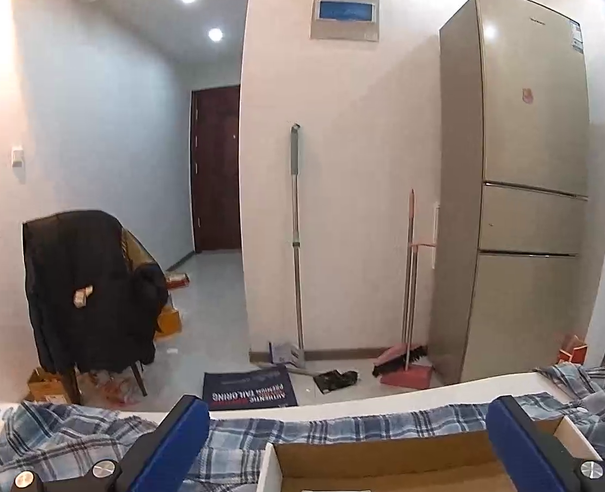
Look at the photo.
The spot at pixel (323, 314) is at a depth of 1.7 m.
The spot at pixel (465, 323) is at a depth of 1.2 m.
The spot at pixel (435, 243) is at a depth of 1.6 m.
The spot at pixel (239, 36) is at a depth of 3.0 m.
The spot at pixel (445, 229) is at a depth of 1.4 m.
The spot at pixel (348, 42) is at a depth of 1.4 m.
